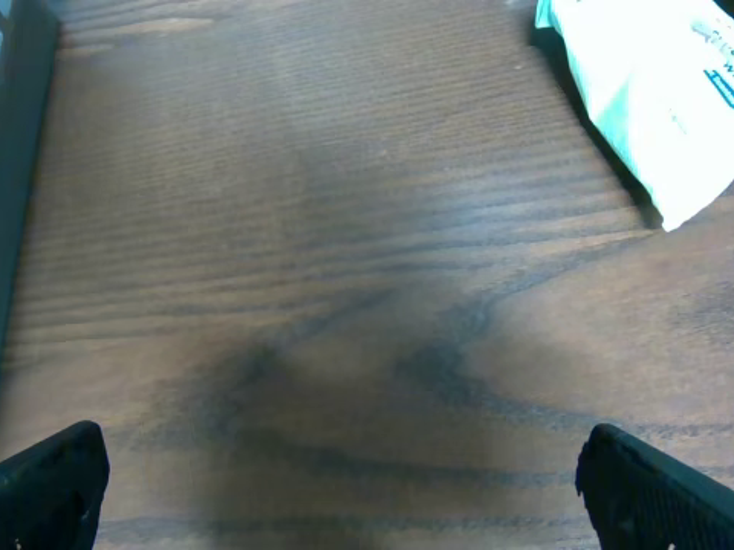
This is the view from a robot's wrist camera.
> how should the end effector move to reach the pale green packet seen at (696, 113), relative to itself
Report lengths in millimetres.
Right by 135 mm, then up by 46 mm, then forward by 122 mm.
